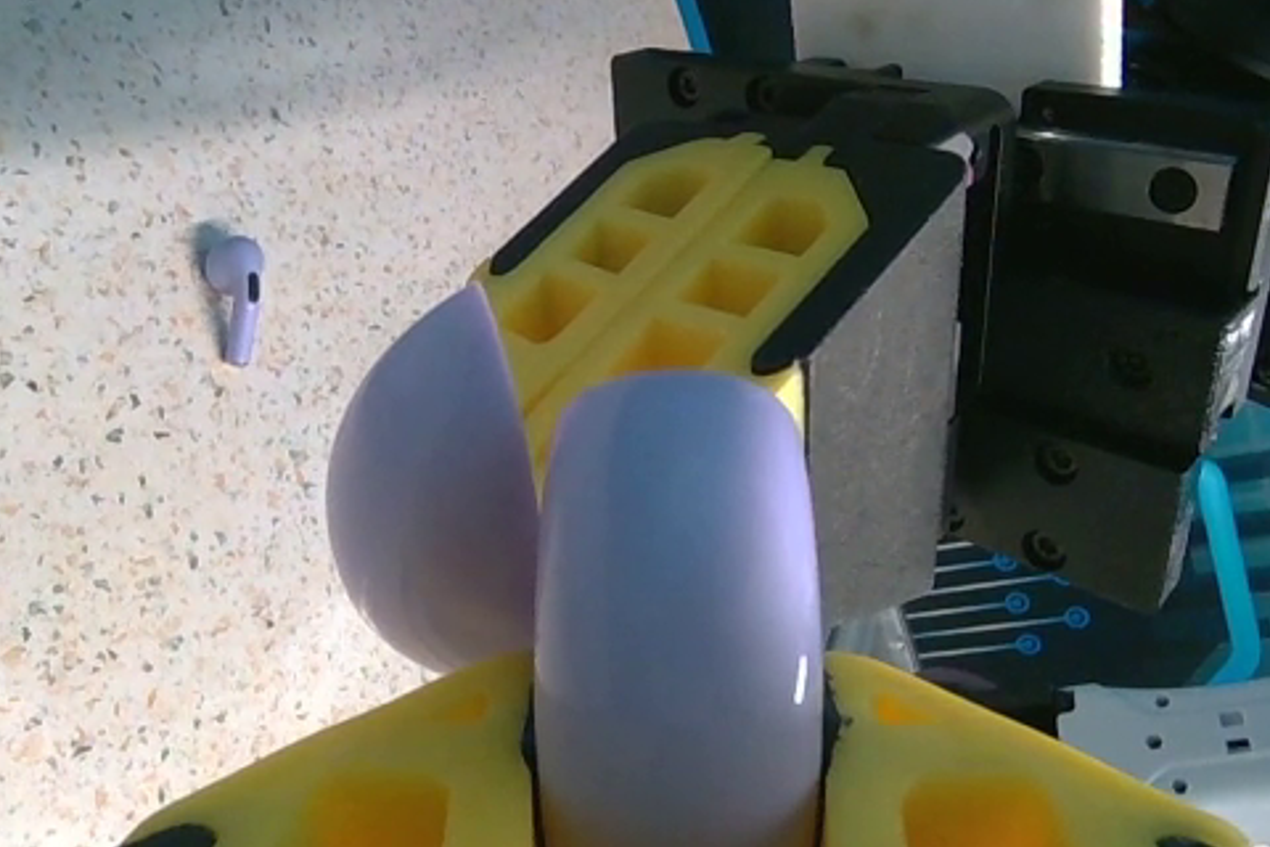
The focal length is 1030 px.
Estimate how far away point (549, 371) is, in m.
0.113
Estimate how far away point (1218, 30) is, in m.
0.176
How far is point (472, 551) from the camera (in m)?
0.087
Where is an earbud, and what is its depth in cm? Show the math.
Position in the image: (234, 263)
Edges: (234, 236), (234, 363)
Span in pixels = 363 - 236 = 127 px
Actual span ≈ 3.2 cm
Distance = focal length · actual span / span in pixels = 1030 · 3.2 / 127 = 26.0 cm
